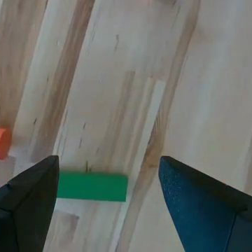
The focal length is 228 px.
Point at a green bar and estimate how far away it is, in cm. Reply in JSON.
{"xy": [91, 187], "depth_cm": 21.4}
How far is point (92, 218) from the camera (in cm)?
23.0
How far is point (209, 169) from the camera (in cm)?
22.2
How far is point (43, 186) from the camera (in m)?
0.078
